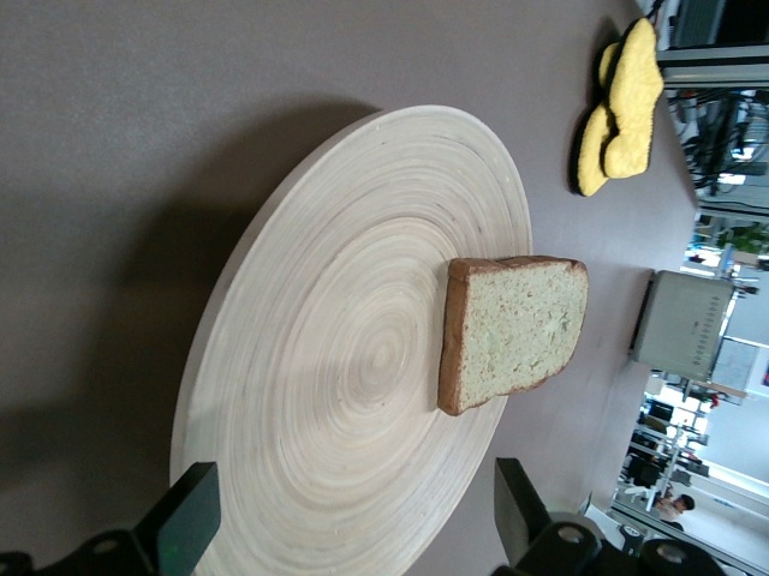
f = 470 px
### From the fingertips, how would one move along the gripper's axes to arrive at the plate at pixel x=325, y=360? Reply in plain English.
Head 2.4 centimetres left, 1.8 centimetres up and 9.0 centimetres forward.

### the bread relative to the jaws, all three axes please
Reply in plain English.
I'd say 10.8 centimetres right, 1.7 centimetres up and 19.4 centimetres forward.

